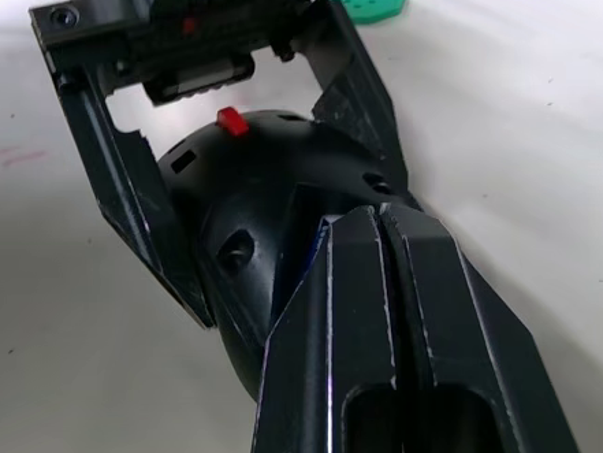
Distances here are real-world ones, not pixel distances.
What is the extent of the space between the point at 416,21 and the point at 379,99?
4.58 inches

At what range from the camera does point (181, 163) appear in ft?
0.535

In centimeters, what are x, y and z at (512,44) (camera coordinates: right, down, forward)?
(9.4, -8.1, 22.8)

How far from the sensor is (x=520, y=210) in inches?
6.21

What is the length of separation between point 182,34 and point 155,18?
0.013 metres

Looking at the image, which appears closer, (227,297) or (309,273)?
(309,273)

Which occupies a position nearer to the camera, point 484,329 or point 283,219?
point 484,329

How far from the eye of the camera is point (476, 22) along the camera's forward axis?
0.247 metres

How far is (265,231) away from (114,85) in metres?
0.064

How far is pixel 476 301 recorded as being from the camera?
6.7 centimetres

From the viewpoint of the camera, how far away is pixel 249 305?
0.123 metres

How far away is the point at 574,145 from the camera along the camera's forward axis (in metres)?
0.175

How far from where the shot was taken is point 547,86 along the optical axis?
0.202m

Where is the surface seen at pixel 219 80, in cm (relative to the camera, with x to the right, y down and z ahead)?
(-2.8, -5.0, 18.1)

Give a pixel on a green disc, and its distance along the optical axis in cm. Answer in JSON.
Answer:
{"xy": [363, 0], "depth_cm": 26.4}

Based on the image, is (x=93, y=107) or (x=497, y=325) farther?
(x=93, y=107)

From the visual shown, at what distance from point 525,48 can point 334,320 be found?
20.6 cm

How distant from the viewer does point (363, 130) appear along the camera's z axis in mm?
165
